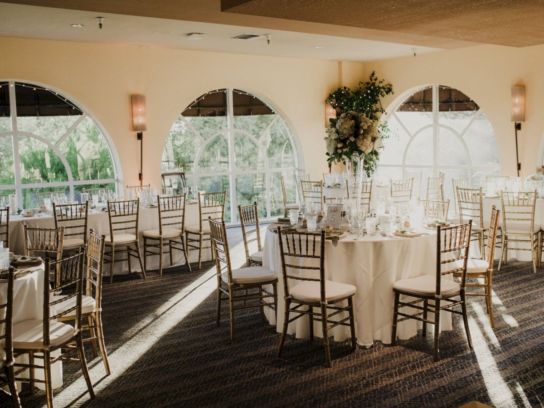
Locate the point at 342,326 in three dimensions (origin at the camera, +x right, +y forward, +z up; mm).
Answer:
(611, 4926, -1059)

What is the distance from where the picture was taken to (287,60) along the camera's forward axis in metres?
11.4

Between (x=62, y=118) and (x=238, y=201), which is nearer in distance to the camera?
(x=62, y=118)

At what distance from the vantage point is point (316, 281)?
4.85 m

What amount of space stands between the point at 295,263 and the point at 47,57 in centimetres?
591

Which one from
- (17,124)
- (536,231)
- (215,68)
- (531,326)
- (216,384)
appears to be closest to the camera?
(216,384)

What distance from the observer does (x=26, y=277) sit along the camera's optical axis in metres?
4.03

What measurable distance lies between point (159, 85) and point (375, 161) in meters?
4.70

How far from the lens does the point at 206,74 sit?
1041cm

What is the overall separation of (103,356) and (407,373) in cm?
233

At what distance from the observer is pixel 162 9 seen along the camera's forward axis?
5133mm

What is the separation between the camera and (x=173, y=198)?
316 inches

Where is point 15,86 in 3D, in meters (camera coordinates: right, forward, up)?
(-3.94, 8.72, 1.80)

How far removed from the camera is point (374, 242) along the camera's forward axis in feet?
15.5

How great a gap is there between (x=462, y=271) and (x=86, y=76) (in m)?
6.78

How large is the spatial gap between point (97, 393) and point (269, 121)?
8.17m

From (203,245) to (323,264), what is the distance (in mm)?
4145

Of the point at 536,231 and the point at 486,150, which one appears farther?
the point at 486,150

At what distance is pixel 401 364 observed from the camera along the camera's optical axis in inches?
175

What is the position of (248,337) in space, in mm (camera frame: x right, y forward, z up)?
(-215, 5137, -1207)

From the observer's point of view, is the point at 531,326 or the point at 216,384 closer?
the point at 216,384

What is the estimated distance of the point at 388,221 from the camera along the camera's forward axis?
5.06 meters

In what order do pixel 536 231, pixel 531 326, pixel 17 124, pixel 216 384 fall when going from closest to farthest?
pixel 216 384 < pixel 531 326 < pixel 536 231 < pixel 17 124
